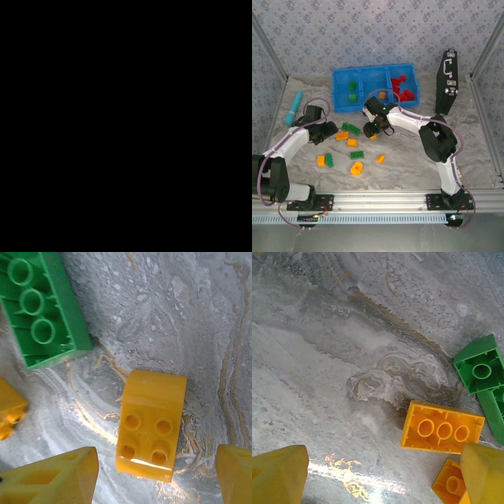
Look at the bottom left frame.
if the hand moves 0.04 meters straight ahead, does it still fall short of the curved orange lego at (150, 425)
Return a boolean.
False
